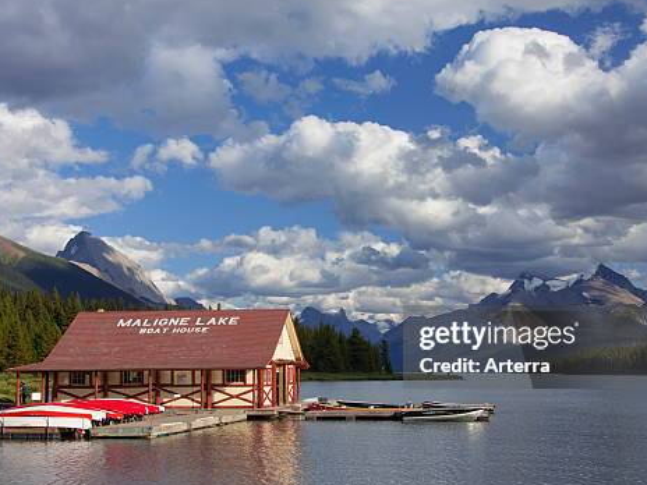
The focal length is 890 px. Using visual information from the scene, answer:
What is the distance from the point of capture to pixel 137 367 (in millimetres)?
64509

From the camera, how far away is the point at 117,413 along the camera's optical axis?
182 feet

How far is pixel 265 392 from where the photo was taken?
67.6 meters

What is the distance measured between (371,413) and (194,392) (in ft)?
43.5

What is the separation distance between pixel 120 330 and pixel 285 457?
32.1 metres

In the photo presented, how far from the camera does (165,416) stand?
198ft

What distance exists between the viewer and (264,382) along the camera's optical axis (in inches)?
2666

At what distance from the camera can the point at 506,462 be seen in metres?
41.2

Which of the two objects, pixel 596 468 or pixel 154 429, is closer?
pixel 596 468

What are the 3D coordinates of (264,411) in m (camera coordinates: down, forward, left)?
(12.08, 63.51, 4.22)

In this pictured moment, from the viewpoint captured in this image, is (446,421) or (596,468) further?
(446,421)

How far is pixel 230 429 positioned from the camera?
54862mm

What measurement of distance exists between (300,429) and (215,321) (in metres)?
16.8

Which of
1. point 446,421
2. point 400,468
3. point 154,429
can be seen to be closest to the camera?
point 400,468

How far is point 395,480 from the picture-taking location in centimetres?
3564

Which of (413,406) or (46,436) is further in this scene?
(413,406)

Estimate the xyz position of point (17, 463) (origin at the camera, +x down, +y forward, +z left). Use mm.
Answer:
(9833, 39655, 13611)

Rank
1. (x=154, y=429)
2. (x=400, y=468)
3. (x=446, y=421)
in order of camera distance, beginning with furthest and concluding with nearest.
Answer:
(x=446, y=421) → (x=154, y=429) → (x=400, y=468)

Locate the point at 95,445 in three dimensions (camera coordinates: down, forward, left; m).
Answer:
(10.63, 46.70, 11.94)

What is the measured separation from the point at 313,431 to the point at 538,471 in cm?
2009

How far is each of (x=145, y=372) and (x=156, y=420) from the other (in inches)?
407

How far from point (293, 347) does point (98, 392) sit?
16.5m

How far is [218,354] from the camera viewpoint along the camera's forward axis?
65.4 meters
